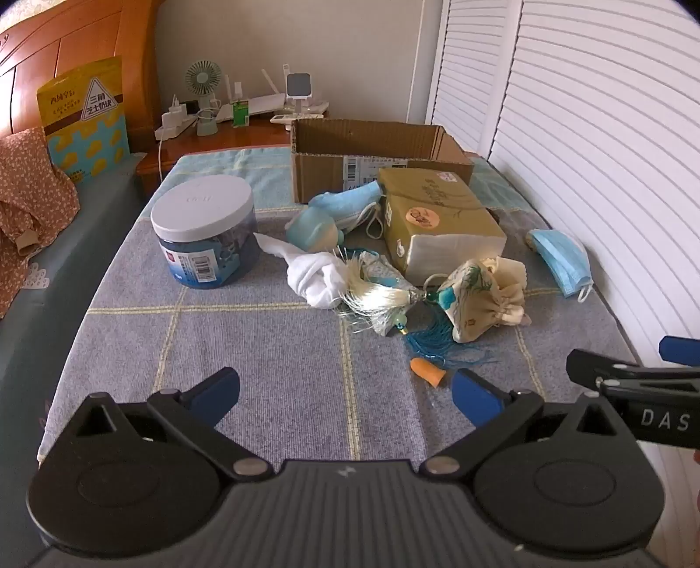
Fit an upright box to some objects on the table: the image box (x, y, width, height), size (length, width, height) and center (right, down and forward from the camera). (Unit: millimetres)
beige drawstring pouch: [438, 257, 92, 86]; [97, 62, 59]; [117, 14, 248] mm

